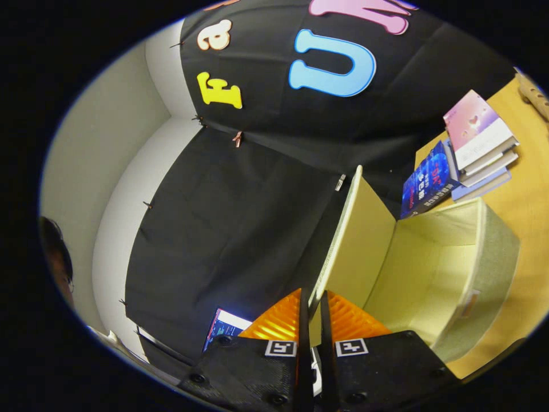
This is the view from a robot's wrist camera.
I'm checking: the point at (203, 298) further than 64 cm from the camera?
Yes.
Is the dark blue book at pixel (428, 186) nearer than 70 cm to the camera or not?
Yes.
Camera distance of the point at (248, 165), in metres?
1.151 m.
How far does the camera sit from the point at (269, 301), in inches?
32.1 in.
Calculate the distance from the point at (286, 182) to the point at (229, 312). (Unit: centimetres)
85.4 cm.
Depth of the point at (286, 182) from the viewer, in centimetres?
107.3 cm.
